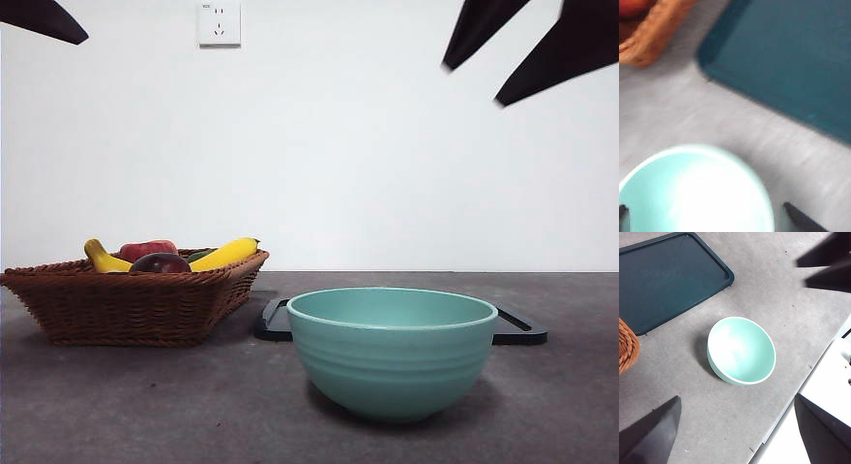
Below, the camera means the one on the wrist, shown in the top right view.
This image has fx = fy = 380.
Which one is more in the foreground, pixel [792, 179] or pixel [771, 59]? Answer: Pixel [792, 179]
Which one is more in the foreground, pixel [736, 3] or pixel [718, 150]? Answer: Pixel [718, 150]
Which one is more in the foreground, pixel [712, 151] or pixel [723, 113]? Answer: Pixel [712, 151]
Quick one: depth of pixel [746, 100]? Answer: ~0.349 m
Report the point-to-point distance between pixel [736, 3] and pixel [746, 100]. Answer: ~0.109 m
